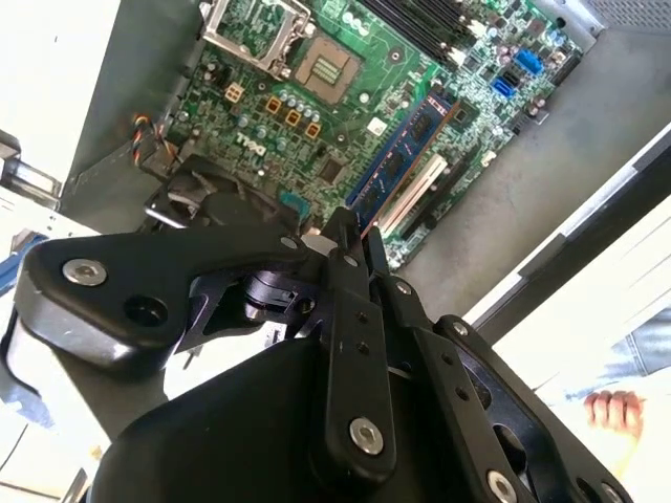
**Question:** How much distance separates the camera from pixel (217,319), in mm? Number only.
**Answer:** 102

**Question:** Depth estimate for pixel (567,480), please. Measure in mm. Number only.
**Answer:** 77

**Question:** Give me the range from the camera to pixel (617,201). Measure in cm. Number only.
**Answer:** 20.8

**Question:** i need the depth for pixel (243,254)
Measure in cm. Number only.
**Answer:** 10.1

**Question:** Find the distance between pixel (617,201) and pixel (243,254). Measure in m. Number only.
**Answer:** 0.198

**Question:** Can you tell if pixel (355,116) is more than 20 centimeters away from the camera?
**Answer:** yes

